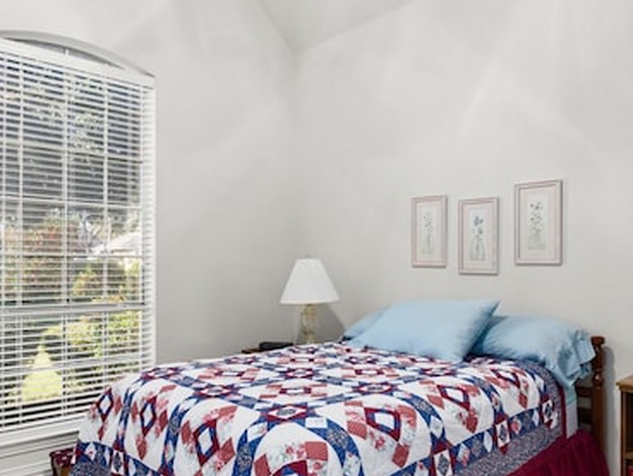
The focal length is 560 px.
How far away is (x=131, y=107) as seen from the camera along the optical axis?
3.82 m

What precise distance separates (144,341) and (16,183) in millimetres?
1322

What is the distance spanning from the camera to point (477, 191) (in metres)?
3.60

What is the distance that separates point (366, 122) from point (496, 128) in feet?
3.41

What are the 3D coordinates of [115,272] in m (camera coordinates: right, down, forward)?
(-1.34, 0.23, 3.67)

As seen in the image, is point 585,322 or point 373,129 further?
point 373,129

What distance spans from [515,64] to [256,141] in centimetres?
198

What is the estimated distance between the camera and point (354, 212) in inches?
169

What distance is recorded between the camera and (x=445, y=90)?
3784mm

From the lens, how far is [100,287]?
141 inches

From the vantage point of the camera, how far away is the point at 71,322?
11.3 ft

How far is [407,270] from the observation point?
3.92m

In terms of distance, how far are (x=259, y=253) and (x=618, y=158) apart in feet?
8.27

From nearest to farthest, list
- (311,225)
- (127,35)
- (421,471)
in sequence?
(421,471) → (127,35) → (311,225)

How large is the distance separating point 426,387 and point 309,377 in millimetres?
505

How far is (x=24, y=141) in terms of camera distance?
328cm

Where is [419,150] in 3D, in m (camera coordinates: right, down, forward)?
(0.69, -0.59, 3.91)

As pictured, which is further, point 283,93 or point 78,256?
point 283,93

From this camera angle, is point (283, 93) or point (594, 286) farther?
point (283, 93)

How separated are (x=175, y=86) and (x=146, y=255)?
1.21 metres

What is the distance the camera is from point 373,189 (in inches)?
165

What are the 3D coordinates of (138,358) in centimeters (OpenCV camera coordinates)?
(-123, 83, 378)

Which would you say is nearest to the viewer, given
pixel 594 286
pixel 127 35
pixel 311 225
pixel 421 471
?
pixel 421 471
